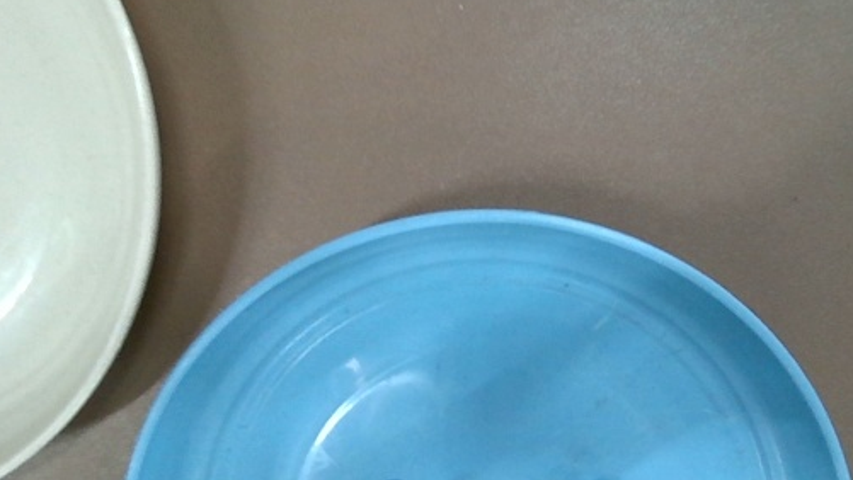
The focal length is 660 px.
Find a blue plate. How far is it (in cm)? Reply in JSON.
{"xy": [479, 351], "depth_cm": 19.0}
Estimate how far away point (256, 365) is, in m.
0.183
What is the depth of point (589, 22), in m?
0.179
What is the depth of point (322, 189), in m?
0.186
